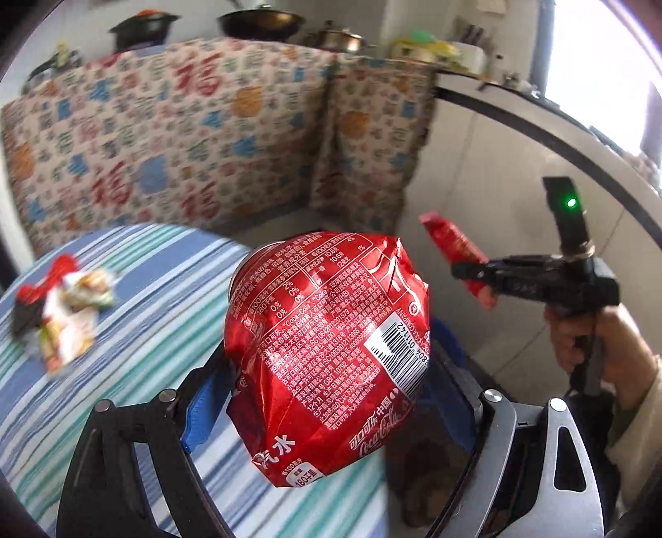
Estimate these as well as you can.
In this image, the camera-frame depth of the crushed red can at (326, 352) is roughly 8 centimeters.
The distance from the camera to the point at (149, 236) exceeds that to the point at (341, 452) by 27 centimeters.
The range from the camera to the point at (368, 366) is 8 centimeters.
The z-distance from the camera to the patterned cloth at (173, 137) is 47 centimeters.
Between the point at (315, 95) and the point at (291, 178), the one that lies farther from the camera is the point at (291, 178).
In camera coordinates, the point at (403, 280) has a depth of 10 centimeters.
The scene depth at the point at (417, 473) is 47 centimeters.
